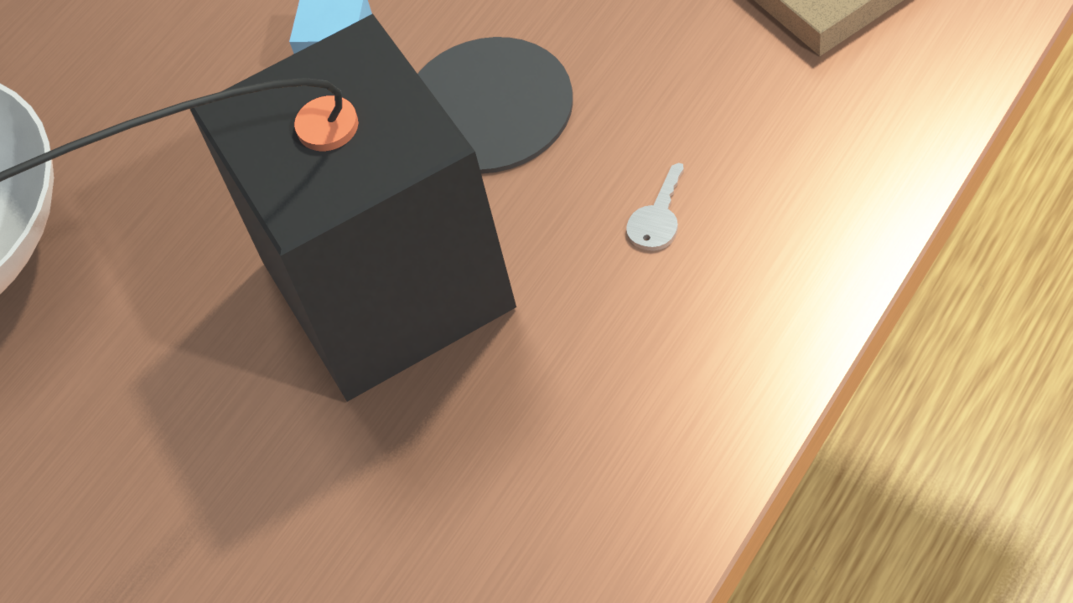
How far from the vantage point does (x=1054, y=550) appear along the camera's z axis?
4.900 feet

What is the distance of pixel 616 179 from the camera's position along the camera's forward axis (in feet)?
3.110

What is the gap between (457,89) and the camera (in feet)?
3.265

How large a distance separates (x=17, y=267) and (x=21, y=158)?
0.096 meters

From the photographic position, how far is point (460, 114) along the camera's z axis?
984 millimetres

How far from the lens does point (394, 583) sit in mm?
831

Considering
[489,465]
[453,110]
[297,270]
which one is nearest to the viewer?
[297,270]

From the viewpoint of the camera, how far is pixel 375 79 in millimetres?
827

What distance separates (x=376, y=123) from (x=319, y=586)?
229 mm

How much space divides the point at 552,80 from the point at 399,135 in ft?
0.670

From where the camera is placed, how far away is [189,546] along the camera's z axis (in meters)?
0.857

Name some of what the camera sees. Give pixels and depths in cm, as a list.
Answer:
- coaster (502, 98): 98.7 cm

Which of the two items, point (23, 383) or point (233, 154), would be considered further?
point (23, 383)

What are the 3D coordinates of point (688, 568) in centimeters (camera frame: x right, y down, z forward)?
(7.3, 12.8, 81.4)

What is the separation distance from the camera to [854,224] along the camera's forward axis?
0.910 metres

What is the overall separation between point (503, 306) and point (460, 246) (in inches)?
2.65

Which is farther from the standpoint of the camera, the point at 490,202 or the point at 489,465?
the point at 490,202

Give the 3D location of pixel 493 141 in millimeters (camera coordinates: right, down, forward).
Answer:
(-25, -91, 970)
